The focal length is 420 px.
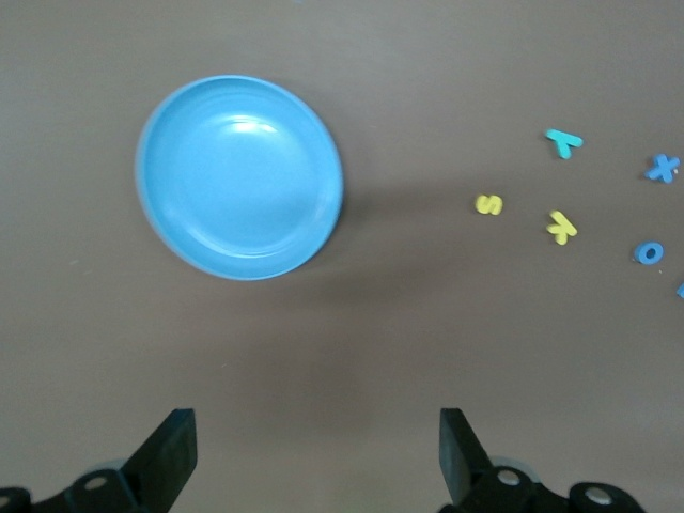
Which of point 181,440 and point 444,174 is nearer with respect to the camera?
point 181,440

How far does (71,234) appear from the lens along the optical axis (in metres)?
0.45

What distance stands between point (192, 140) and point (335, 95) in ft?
0.48

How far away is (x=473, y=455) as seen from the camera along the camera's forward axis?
116 mm

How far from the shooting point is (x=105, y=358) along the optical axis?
494mm

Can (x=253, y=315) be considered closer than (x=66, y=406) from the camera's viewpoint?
Yes

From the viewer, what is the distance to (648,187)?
419mm

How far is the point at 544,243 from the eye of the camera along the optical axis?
1.440 feet

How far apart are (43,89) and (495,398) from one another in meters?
0.59

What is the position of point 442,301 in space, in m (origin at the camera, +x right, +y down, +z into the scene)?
(0.109, 0.045, 0.462)

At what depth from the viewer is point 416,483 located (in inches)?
21.42

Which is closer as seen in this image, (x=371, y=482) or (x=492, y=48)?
(x=492, y=48)

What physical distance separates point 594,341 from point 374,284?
265mm

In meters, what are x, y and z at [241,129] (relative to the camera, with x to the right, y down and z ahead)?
(-0.101, -0.127, 0.400)

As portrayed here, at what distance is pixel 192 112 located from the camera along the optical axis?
391 mm

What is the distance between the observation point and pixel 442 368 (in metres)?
0.49

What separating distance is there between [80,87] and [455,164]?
0.37m

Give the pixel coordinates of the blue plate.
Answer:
(241, 176)
